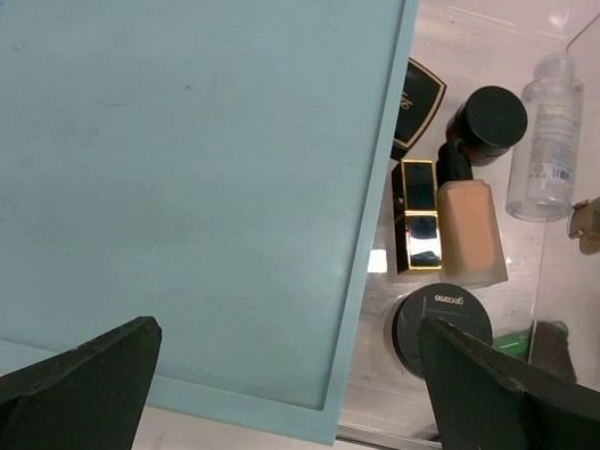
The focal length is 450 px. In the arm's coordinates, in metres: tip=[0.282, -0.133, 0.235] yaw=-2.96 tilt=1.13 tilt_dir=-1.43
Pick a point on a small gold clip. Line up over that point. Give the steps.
Small gold clip: pixel (591, 220)
Going straight down, the gripper lands at: (289, 345)
Offset right in the image ≈ 0.188 m
Offset up in the image ≈ 0.079 m
Image right, in the arm's axes = (cos(yaw), sin(yaw)) = (cos(-2.96), sin(-2.96)) = (-0.984, -0.181)
Image up, in the arm's axes = (-sin(yaw), cos(yaw)) = (0.181, -0.984)
Move = offset right × image right + offset up × image up = 0.188 × (-0.984, -0.181) + 0.079 × (0.181, -0.984) = (-0.171, -0.112) m
New position = tip + move = (0.282, -0.133) + (-0.171, -0.112) = (0.111, -0.245) m
Length of the move = √((-0.171)² + (-0.112)²) = 0.204 m
Lined up before moving (within 0.02 m)? 0.204 ≥ 0.02, so no
